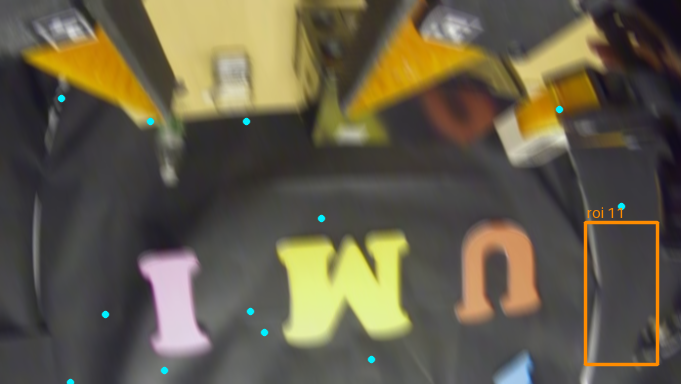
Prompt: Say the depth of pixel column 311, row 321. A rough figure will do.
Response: about 809 mm

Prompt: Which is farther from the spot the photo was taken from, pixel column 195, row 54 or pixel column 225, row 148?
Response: pixel column 225, row 148

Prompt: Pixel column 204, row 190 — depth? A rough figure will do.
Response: about 834 mm

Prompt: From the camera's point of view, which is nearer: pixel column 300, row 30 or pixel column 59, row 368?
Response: pixel column 300, row 30

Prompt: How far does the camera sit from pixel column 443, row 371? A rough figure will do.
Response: about 801 mm

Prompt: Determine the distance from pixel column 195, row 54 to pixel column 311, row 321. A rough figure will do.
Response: about 772 mm

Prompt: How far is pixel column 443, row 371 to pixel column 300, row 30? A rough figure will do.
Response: about 1006 mm

